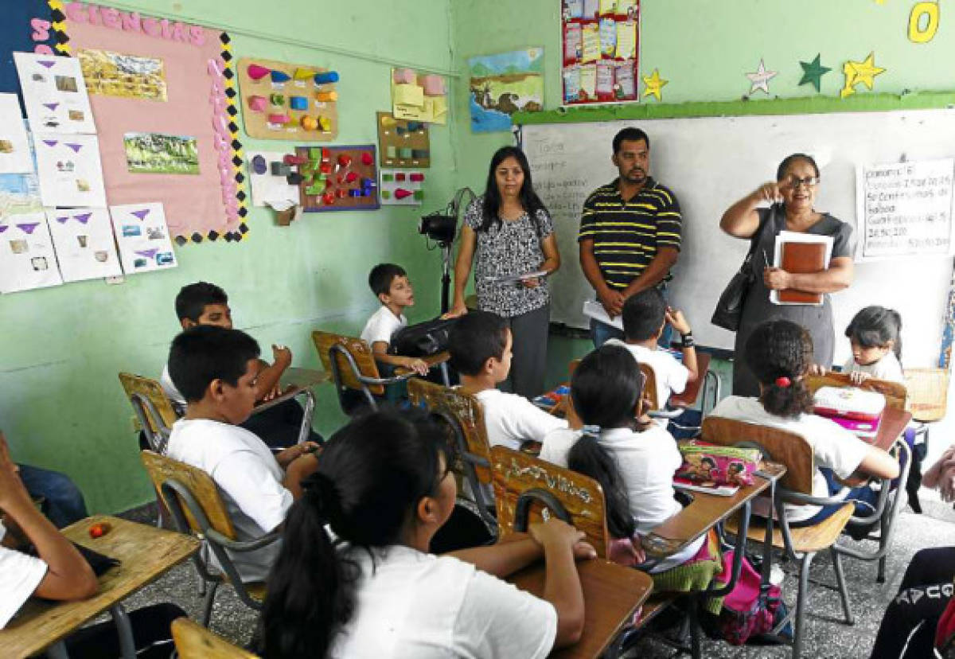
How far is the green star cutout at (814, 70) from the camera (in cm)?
310.4
